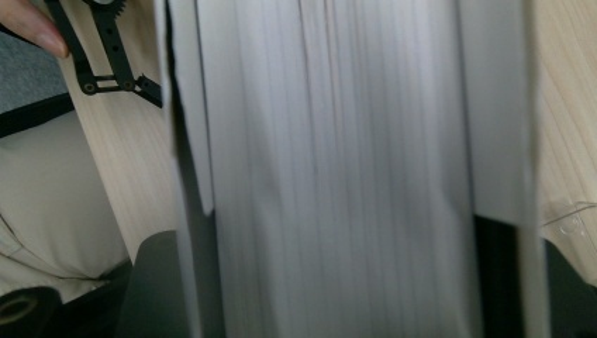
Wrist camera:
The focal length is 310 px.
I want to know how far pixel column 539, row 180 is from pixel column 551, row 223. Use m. 0.034 meters.
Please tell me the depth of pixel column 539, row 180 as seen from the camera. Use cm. 23.8 centimeters.
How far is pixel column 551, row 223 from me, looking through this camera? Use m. 0.239 meters.
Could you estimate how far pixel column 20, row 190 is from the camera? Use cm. 30.4 centimeters.
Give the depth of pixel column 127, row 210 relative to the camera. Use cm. 25.1 centimeters.
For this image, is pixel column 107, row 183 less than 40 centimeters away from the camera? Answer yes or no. Yes.
